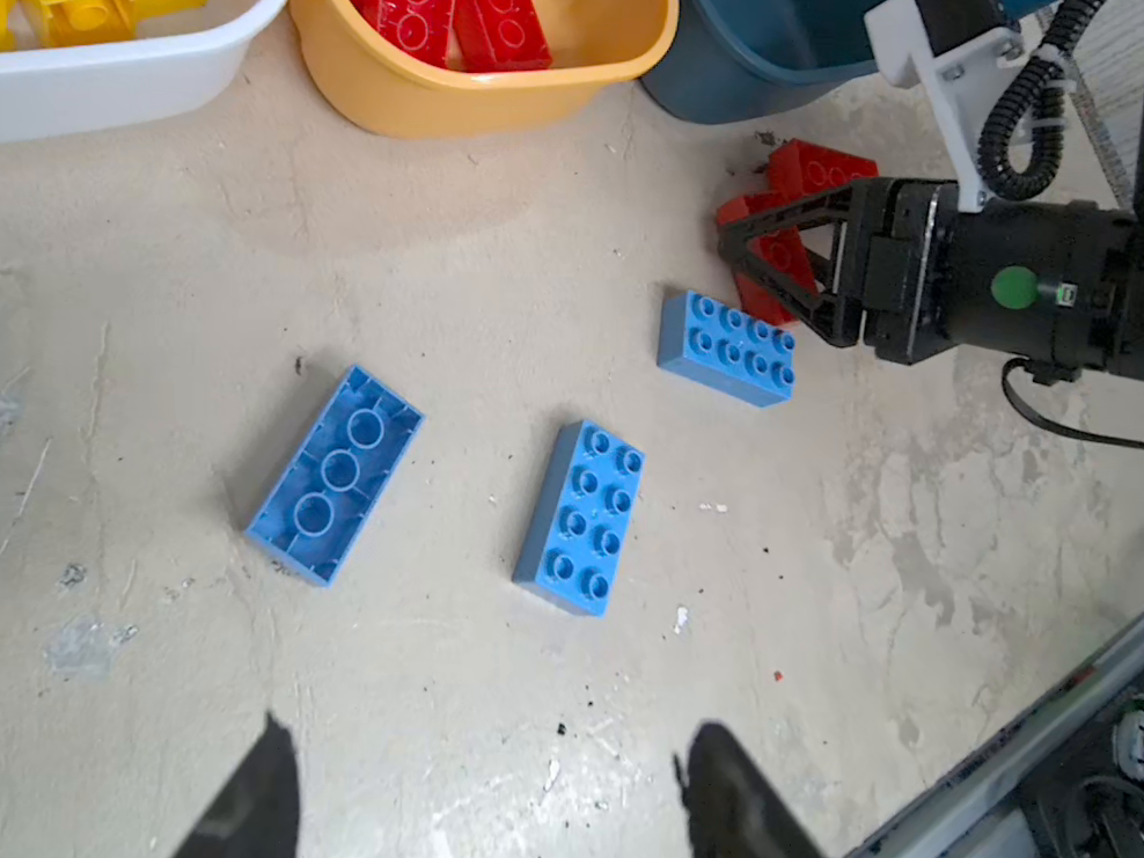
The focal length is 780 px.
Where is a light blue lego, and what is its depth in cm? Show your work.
Location: (578, 532)
Endpoints: (537, 502), (626, 530)
Size in pixels = sqrt((626 - 537)**2 + (530 - 502)**2) = 93 px
Actual size ~ 3.5 cm
Depth = focal length * actual size / size in pixels = 780 * 3.5 / 93 = 29.4 cm
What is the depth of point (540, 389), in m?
0.33
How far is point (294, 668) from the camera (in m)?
0.26
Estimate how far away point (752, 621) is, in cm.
33.9
